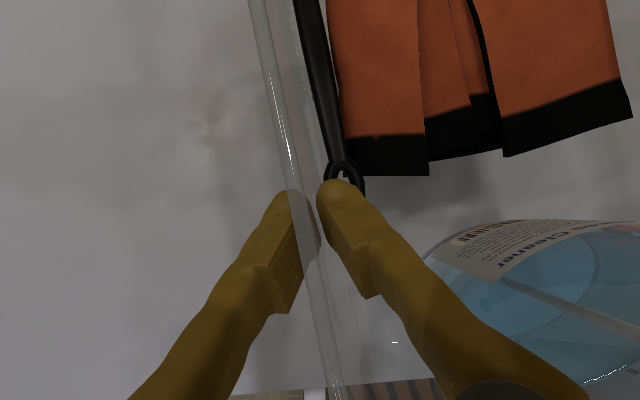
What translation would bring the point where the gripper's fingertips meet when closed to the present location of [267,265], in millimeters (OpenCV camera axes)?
(-15, 14, -38)

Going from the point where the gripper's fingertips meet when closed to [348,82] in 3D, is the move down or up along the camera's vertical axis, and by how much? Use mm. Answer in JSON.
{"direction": "up", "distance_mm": 66}

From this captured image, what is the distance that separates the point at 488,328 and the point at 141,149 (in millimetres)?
281

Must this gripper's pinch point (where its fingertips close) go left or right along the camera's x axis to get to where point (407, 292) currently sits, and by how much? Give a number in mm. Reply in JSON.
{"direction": "right", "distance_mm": 21}

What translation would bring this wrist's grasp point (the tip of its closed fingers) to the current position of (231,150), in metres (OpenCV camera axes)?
(-0.071, -0.046, 0.133)

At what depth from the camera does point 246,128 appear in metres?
0.269

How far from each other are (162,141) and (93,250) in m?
0.104

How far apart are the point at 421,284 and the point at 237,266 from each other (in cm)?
5.5

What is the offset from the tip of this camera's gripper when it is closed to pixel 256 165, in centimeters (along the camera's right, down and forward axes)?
(-5.1, -3.3, 13.2)

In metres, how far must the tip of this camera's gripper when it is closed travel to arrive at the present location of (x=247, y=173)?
0.146

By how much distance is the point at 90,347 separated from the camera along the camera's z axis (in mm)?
265

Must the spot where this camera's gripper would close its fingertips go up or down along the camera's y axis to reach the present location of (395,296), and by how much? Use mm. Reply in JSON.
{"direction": "down", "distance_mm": 20}

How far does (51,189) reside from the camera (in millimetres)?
271

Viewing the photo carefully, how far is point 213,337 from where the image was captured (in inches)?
3.22

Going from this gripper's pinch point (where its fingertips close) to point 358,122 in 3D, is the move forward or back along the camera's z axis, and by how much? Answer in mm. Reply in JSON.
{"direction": "forward", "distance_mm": 32}

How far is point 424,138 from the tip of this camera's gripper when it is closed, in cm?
6.6

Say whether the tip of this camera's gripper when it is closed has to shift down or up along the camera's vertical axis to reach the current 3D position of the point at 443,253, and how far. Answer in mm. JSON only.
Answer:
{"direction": "down", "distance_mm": 19}

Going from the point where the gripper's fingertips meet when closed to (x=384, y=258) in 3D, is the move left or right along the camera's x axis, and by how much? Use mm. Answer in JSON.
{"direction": "right", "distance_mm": 18}

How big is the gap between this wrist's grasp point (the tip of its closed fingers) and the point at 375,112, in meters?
0.063

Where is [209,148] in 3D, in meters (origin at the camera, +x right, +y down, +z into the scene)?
(-0.090, -0.042, 0.269)
